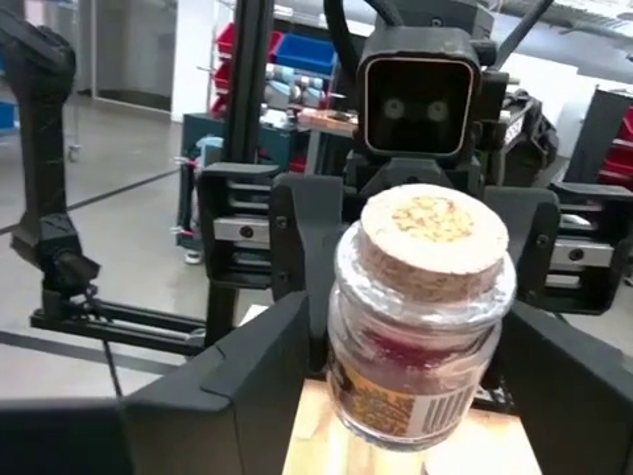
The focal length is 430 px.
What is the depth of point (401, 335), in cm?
8.2
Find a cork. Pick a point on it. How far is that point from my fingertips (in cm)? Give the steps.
Where the fingertips would meet: at (406, 313), depth ≈ 10.9 cm
Cork: at (434, 236), depth ≈ 8.2 cm
Ahead = object depth - fingertip depth = 8.2 - 10.9 = -2.7 cm
Right of the fingertips ≈ 0.3 cm
Down from the fingertips ≈ -1.9 cm
Total distance = sqrt(ahead^2 + right^2 + down^2) = sqrt((-2.7)^2 + 0.3^2 + (-1.9)^2) = 3.3 cm
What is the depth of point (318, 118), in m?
2.370
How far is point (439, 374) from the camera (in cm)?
8.9
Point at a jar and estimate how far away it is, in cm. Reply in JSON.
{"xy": [413, 331], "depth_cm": 8.1}
